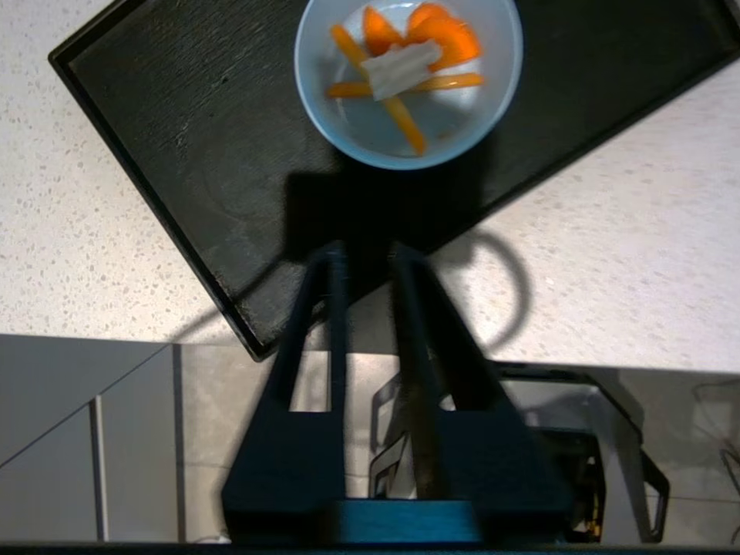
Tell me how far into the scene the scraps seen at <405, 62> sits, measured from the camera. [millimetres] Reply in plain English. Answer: From the viewpoint of this photo, the scraps seen at <405, 62> is 299 mm away.
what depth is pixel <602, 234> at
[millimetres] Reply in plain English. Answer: Measured from the camera, pixel <602, 234> is 349 mm away.
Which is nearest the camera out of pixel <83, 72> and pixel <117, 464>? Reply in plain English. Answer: Of pixel <83, 72> and pixel <117, 464>, nearest the camera position is pixel <83, 72>.
